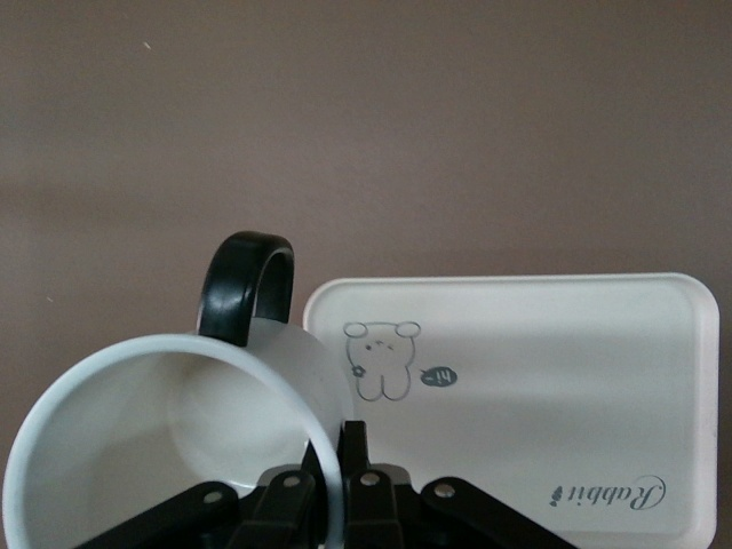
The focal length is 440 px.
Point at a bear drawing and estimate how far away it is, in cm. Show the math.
Location: (382, 360)
Endpoints: (381, 323), (383, 399)
Apparent span = √((383 - 381)² + (399 - 323)²) = 76 px
Real span ≈ 6.0 cm
Depth = focal length · real span / apparent span = 440 · 6.0 / 76 = 34.7 cm
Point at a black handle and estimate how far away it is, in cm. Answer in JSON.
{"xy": [246, 286], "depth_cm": 13.4}
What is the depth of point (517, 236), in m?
0.339
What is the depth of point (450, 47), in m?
0.336
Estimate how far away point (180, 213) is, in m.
0.358
